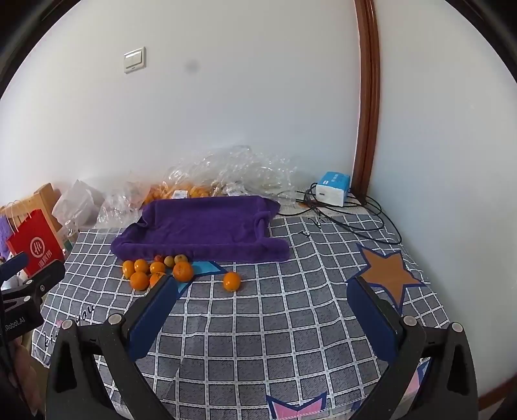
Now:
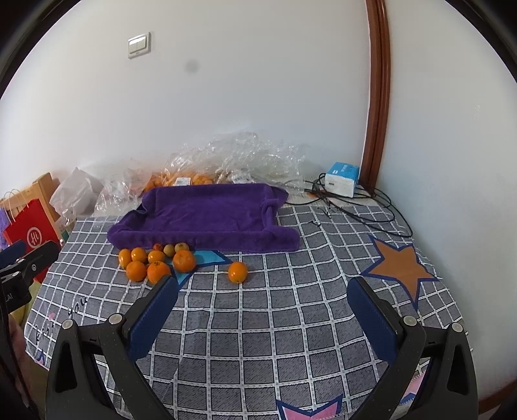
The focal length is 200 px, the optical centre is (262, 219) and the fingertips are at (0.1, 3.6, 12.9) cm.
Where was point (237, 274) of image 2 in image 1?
[231, 283]
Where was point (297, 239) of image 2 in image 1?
[287, 249]
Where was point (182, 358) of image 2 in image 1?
[182, 359]
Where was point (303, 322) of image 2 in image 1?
[291, 326]
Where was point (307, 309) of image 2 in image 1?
[295, 314]
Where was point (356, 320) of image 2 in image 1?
[339, 324]
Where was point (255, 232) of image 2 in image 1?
[248, 244]
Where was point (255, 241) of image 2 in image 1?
[248, 252]
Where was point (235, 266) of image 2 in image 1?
[230, 275]
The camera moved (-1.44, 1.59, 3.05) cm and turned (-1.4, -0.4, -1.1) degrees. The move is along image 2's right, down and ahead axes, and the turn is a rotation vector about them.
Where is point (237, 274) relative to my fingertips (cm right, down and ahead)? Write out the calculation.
In image 1: (231, 283)
Lens distortion: small
Without the rotation = (231, 283) rotated by (1.4, 0.4, 1.1) degrees = (231, 277)
Disparity in x = 231 - 237 = -6 px, too small to triangulate
Estimated depth ≈ 30.3 cm
Right of the camera ≈ -4.0 cm
Down from the camera ≈ 8.5 cm
From the fingertips = (right, down, depth) - fingertips = (-4.0, 8.5, 30.3) - (0.1, 3.6, 12.9) = (-4.1, 4.9, 17.4) cm
If I closed now, would that point be between the fingertips? no
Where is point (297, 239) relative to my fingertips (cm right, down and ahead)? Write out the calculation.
In image 1: (287, 249)
Lens distortion: small
Without the rotation = (287, 249) rotated by (1.4, 0.4, 1.1) degrees = (288, 245)
Disparity in x = 288 - 297 = -9 px, too small to triangulate
Estimated depth ≈ 36.7 cm
Right of the camera = (x - centre x) · depth / focal length = (297 - 262) · 36.7 / 200 = 6.4 cm
Down from the camera = (y - centre y) · depth / focal length = (239 - 219) · 36.7 / 200 = 3.7 cm
From the fingertips = (right, down, depth) - fingertips = (6.4, 3.7, 36.7) - (0.1, 3.6, 12.9) = (6.3, 0.1, 23.8) cm
If I closed now, would that point be between the fingertips? no
